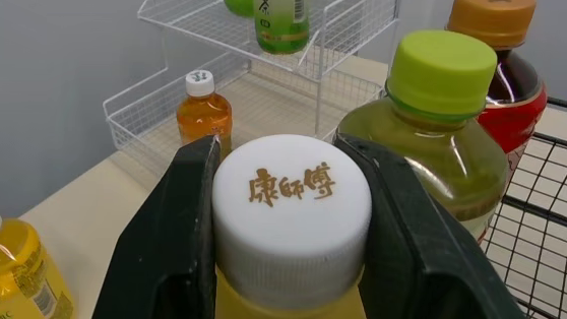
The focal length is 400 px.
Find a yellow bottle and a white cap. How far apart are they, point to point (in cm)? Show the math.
Yellow bottle: at (3, 270), depth ≈ 28.7 cm
White cap: at (290, 247), depth ≈ 6.7 cm
Difference in the image plane ≈ 20.5 cm
Depth difference = 28.7 − 6.7 = 22.0 cm
Straight-line distance = √(difference in the image plane² + depth difference²) = √(20.5² + 22.0²) = 30.1 cm
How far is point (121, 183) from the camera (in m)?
0.51
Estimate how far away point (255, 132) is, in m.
0.58
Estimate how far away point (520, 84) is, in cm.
17.3
